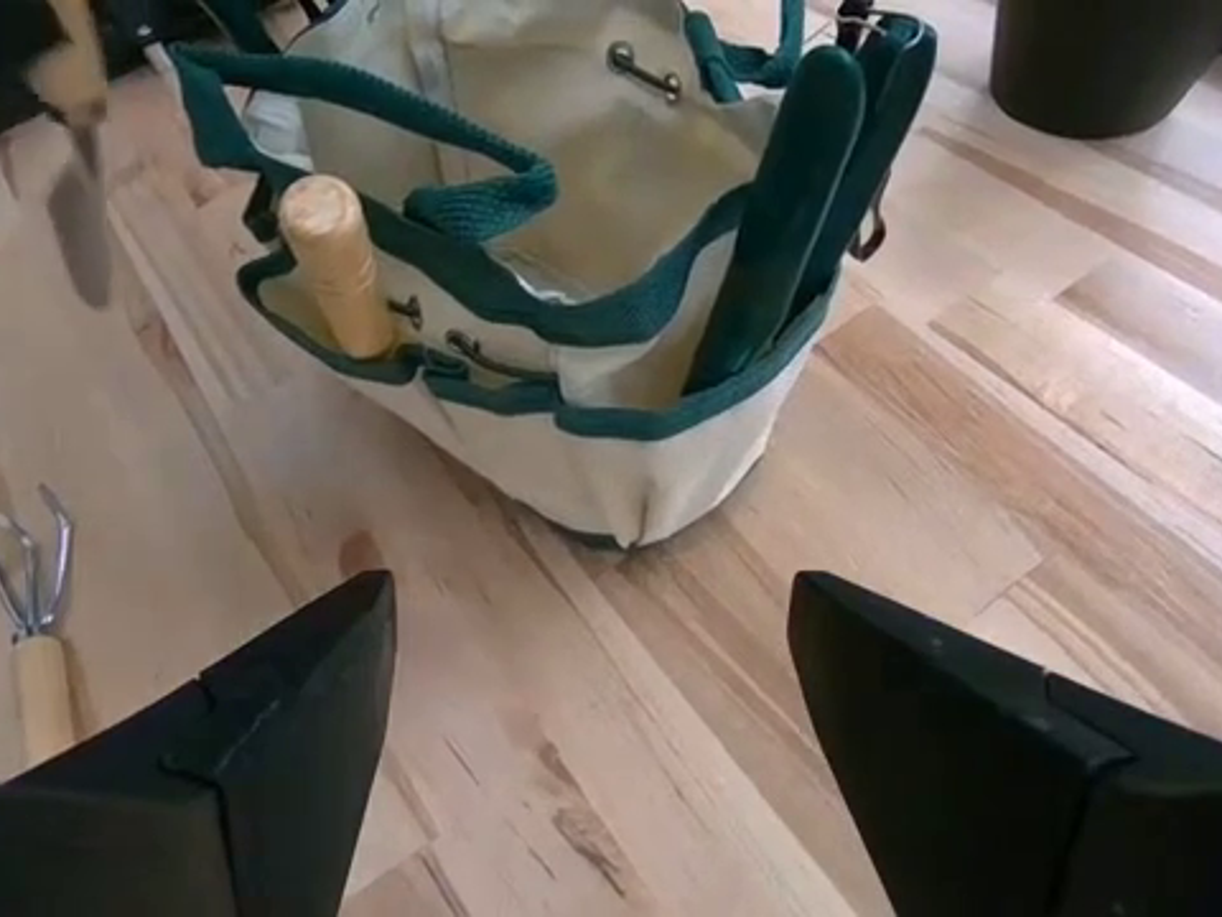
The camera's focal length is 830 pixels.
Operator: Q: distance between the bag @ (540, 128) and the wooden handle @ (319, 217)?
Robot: Roughly 12.6 cm.
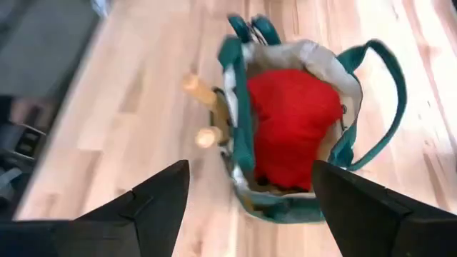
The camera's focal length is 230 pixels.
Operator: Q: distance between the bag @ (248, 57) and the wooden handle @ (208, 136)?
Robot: Roughly 11.5 cm.
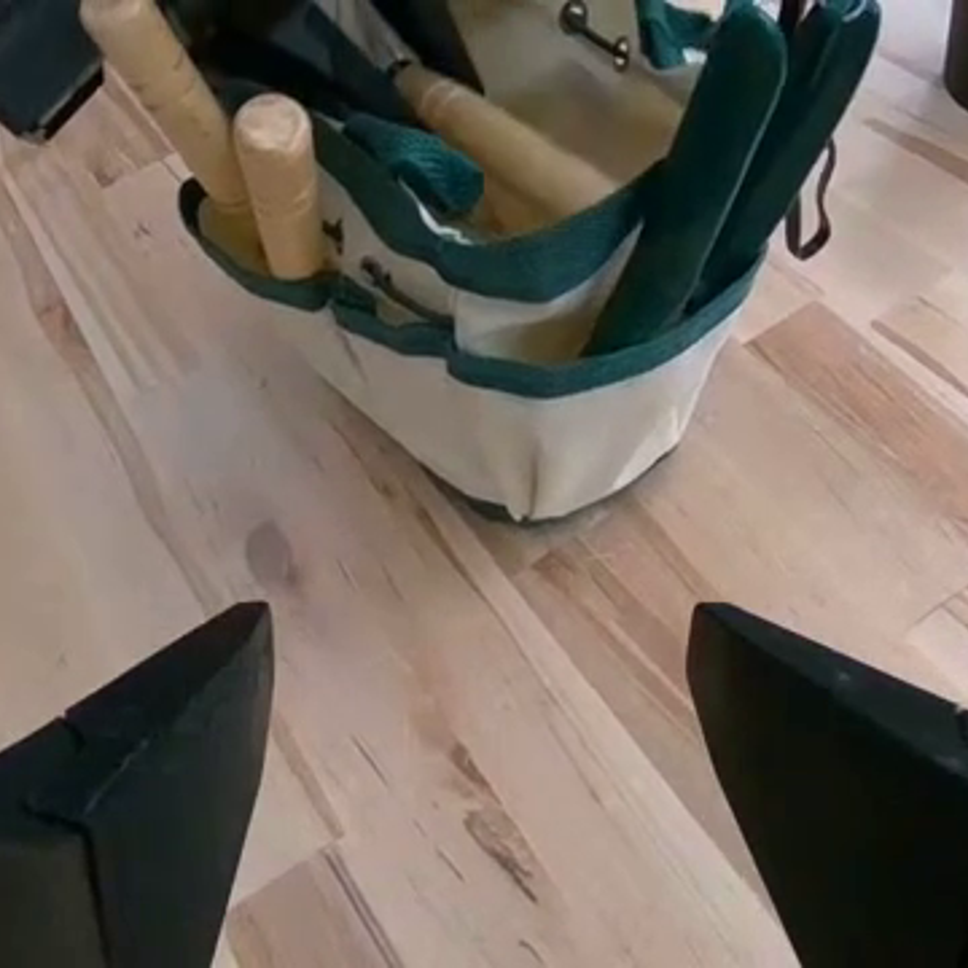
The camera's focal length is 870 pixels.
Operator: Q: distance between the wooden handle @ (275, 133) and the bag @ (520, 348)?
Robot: Roughly 7.8 cm.
